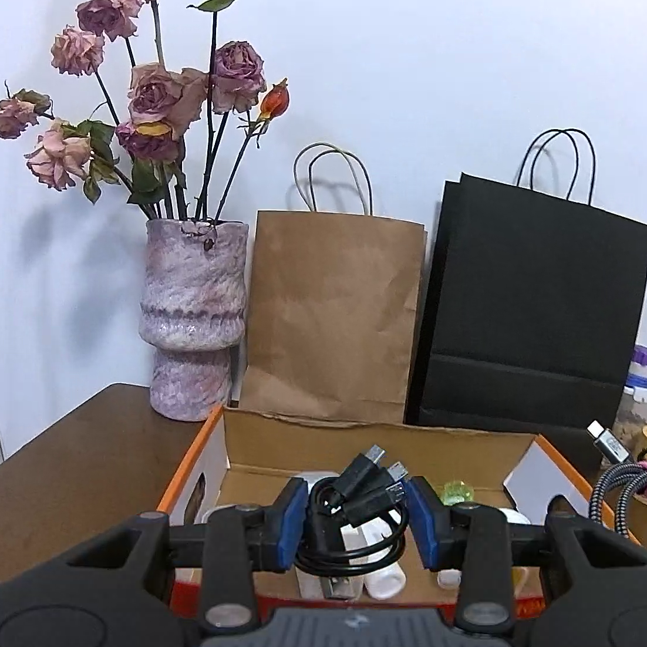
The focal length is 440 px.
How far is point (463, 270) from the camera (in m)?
0.446
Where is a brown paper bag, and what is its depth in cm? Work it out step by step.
Position in the image: (333, 280)
Edges: (252, 273), (417, 292)
Apparent span = sqrt((417 - 252)^2 + (292 - 273)^2) = 166 px
Actual span ≈ 20.3 cm
Distance from the camera = focal length * actual span / apparent span = 440 * 20.3 / 166 = 53.8 cm
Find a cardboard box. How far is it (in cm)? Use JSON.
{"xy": [245, 455], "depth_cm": 41.8}
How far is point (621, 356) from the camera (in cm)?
45.7
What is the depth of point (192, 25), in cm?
43.9
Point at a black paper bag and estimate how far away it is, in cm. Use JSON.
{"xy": [532, 306], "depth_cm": 45.2}
